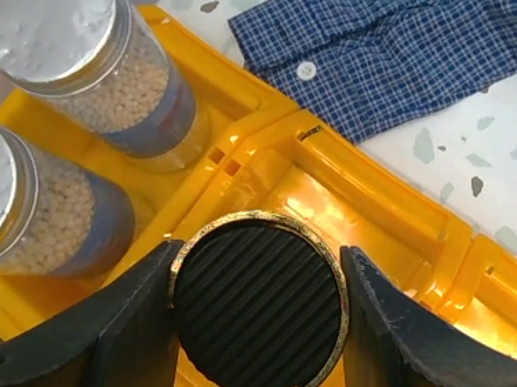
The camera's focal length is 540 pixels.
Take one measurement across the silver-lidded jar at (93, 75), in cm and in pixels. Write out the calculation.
Real size ≈ 5.2 cm
Opposite edges: (60, 109), (145, 23)
Size in the image = √((145 - 60)² + (109 - 23)²) = 121 px
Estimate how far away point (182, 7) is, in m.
0.378
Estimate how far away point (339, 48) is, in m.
0.347
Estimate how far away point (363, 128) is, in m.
0.336
